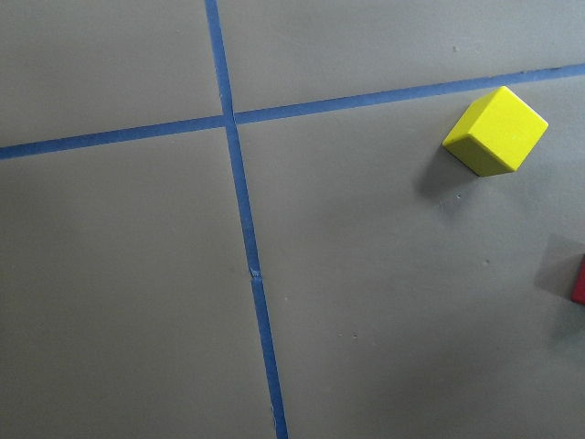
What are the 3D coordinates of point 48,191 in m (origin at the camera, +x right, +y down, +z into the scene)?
(-0.201, -0.025, 0.350)

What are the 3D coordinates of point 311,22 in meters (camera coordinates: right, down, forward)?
(0.016, -0.171, 0.364)

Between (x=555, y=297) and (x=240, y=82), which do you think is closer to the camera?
(x=240, y=82)

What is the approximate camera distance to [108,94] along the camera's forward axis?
352 millimetres

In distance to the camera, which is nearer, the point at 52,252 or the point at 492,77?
the point at 52,252

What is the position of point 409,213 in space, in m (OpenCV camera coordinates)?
(0.103, -0.007, 0.375)

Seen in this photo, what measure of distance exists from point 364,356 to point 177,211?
20.4cm

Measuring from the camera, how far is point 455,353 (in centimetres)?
38.1

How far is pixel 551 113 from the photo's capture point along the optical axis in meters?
0.383

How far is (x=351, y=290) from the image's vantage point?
37.2cm

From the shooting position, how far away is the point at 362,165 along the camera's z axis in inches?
14.58

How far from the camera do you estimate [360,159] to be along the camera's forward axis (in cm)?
37.0

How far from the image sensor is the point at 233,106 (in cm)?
36.0

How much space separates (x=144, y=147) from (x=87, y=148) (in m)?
0.047

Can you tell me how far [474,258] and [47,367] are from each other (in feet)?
1.242

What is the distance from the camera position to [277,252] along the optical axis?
366mm

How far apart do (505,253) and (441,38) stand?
7.84 inches

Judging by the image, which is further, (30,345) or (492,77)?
(492,77)

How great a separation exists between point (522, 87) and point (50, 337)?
18.18 inches

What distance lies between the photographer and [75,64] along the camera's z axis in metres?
0.349

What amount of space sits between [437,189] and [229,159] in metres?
0.183
